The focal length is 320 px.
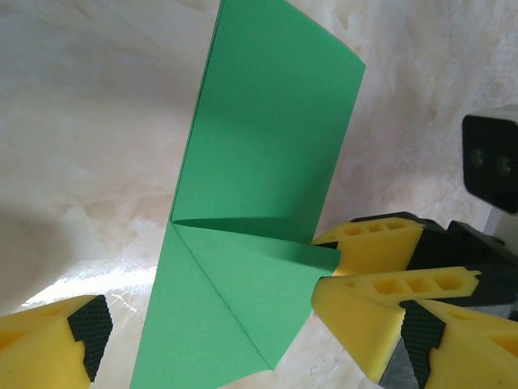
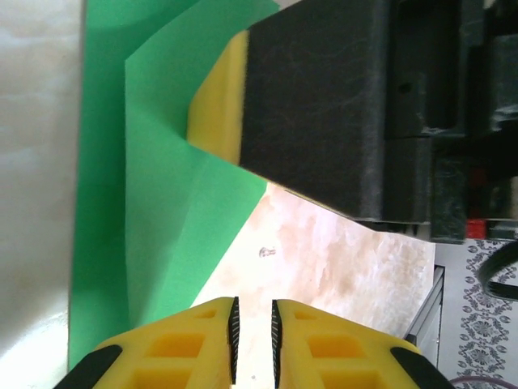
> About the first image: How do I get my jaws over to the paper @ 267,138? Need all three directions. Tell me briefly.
Go 0.00 m right, 0.03 m up and 0.07 m forward.
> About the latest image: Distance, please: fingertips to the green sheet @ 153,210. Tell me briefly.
Looks like 0.05 m.
